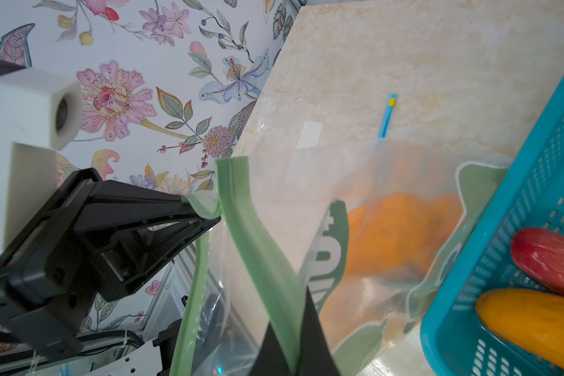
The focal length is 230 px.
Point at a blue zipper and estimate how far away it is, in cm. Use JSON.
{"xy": [386, 116], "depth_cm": 40.8}
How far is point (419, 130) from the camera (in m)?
0.375
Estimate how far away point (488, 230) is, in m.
0.214
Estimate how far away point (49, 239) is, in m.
0.120
